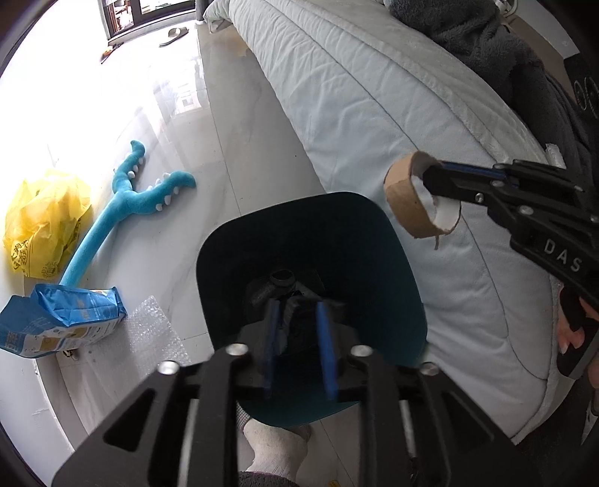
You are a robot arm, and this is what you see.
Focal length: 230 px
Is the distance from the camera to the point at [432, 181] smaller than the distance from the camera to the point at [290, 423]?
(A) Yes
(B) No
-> (A) Yes
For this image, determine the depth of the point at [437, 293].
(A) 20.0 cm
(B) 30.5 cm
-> (A) 20.0 cm
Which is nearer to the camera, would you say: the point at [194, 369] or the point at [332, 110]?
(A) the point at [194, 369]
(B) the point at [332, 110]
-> (A) the point at [194, 369]
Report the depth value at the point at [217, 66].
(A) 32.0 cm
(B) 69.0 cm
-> (B) 69.0 cm
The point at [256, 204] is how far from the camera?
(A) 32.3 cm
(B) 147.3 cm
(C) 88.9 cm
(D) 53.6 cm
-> (D) 53.6 cm
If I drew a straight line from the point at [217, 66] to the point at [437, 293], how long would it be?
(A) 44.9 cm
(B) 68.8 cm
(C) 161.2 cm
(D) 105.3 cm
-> (D) 105.3 cm
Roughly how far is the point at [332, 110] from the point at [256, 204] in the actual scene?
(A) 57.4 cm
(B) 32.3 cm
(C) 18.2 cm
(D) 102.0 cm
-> (B) 32.3 cm
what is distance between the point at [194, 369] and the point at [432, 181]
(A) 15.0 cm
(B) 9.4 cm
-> (A) 15.0 cm
